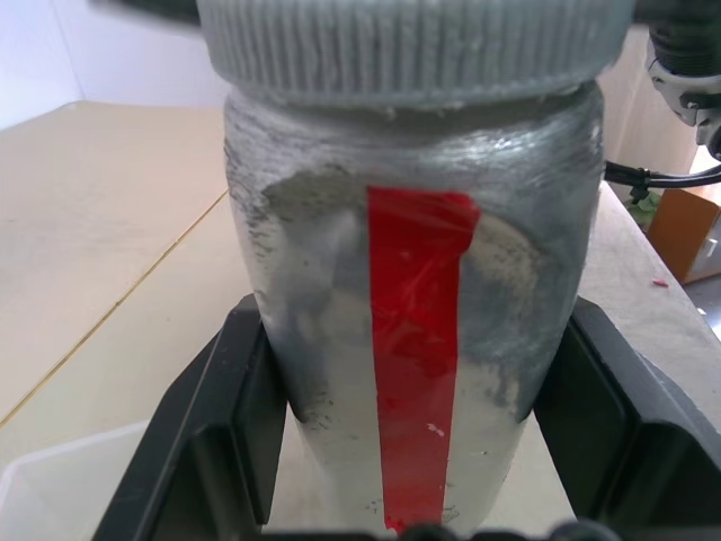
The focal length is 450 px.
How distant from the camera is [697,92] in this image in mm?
243

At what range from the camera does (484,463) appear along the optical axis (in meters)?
0.082

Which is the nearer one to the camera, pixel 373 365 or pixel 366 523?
pixel 373 365

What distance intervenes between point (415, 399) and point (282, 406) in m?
0.028

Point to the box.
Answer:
(63, 496)

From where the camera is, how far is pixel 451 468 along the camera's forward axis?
80mm

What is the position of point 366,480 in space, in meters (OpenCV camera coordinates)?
(0.001, 0.040, 0.083)

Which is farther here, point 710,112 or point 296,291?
point 710,112

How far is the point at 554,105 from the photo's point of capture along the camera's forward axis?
5.6cm

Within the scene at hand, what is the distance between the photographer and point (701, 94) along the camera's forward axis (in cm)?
24.3

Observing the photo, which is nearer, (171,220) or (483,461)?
(483,461)

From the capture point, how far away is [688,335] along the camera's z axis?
0.256m

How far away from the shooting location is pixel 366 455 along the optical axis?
78 millimetres

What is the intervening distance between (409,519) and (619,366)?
0.054 m

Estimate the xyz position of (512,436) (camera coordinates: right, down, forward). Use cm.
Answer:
(2.8, 3.0, 8.1)

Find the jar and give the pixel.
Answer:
[417,337]

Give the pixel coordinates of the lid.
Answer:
[411, 51]

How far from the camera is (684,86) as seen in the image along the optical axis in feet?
0.803

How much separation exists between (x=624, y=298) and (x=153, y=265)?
1.093 feet
